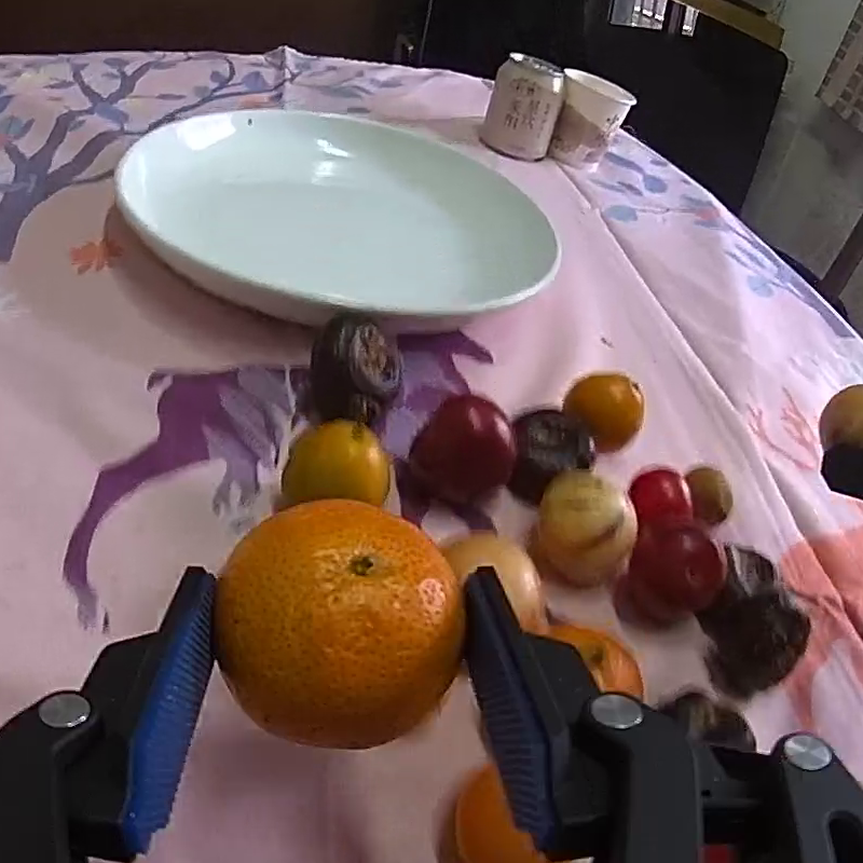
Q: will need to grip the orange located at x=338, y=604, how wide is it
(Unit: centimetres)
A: 4.1 cm.
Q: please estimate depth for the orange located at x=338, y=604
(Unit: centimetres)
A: 10.0 cm.
